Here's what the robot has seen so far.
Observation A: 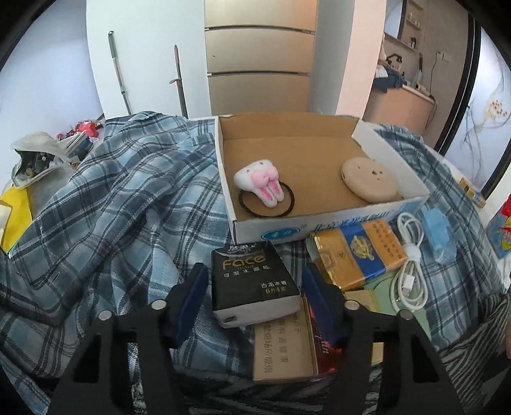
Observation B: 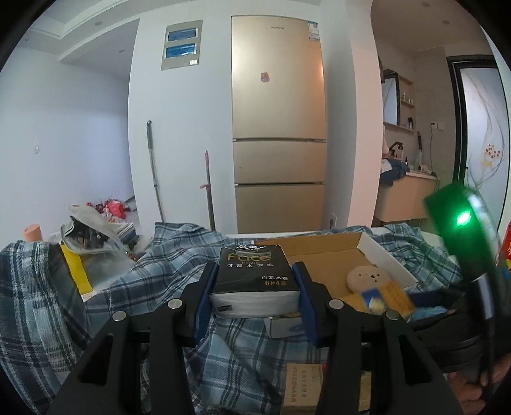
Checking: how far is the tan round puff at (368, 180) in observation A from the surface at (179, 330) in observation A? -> Roughly 24.3 centimeters.
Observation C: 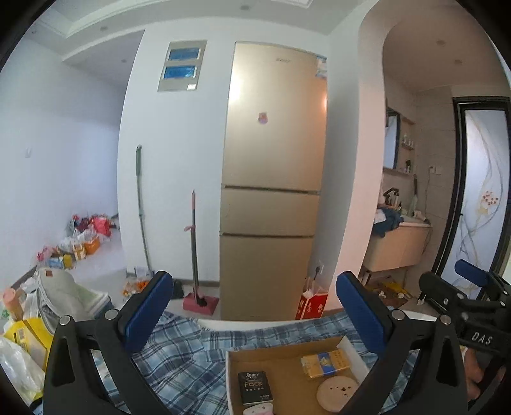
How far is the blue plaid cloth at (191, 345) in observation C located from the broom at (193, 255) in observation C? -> Roughly 94.2 centimeters.
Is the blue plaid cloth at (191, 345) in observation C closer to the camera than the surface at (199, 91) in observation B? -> Yes.
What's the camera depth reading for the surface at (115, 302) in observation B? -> Roughly 17.8 centimeters.
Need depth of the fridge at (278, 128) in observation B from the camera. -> Roughly 98.0 centimeters.
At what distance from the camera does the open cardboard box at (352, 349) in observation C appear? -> Roughly 28.5 centimeters.
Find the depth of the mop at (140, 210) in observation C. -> Roughly 142.3 centimeters.
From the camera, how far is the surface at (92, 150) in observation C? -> Roughly 209.8 centimeters.
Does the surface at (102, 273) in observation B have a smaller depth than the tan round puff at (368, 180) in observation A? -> No.
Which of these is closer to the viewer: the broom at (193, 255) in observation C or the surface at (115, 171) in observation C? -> The broom at (193, 255) in observation C.
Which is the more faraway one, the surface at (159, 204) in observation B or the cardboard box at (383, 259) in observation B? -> The surface at (159, 204) in observation B.
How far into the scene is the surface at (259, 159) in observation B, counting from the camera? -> Roughly 103.8 centimeters.
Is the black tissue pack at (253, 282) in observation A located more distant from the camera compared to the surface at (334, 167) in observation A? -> No.
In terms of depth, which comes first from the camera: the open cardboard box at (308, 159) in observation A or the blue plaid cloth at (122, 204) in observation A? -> The blue plaid cloth.
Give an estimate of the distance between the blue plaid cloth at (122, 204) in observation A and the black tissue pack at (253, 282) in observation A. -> Roughly 15.2 centimeters.
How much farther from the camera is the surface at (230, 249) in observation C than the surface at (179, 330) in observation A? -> 98.4 centimeters.
